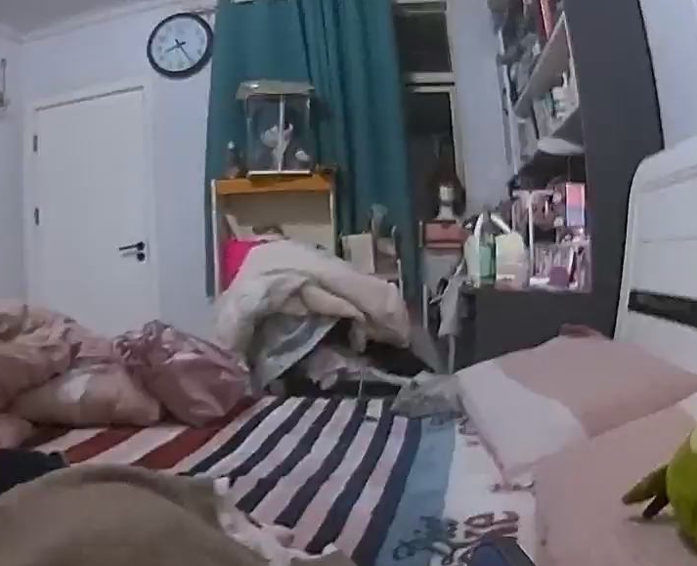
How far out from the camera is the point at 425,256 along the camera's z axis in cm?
314.9

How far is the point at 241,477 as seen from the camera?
3.080 ft

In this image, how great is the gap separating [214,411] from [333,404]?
33.5 cm

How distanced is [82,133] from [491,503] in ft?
11.19

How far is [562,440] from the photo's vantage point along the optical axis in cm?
89.8

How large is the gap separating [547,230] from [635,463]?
1.71 meters

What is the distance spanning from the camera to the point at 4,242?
10.740 feet

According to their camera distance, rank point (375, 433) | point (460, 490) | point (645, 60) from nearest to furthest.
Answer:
point (460, 490) → point (375, 433) → point (645, 60)

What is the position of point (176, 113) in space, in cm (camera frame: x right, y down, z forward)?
(-95.8, -100.6, 332.8)

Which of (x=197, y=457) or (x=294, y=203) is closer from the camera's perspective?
(x=197, y=457)

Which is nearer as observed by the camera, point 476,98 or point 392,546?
point 392,546

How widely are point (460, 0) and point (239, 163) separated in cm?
157.7

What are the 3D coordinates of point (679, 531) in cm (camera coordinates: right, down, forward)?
(34.9, 22.7, 50.5)

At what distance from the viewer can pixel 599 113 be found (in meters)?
1.55

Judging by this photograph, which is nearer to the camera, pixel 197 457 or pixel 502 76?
pixel 197 457

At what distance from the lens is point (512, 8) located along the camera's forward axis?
2372mm

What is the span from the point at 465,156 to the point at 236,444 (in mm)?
2413

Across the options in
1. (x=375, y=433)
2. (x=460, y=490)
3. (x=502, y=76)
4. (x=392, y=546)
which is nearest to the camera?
(x=392, y=546)

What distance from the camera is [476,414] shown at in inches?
47.00

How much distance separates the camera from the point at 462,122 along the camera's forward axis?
124.03 inches

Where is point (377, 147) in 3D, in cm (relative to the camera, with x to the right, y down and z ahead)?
(16.8, -69.8, 307.0)

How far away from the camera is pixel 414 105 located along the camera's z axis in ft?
10.55

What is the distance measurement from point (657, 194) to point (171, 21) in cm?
299.4
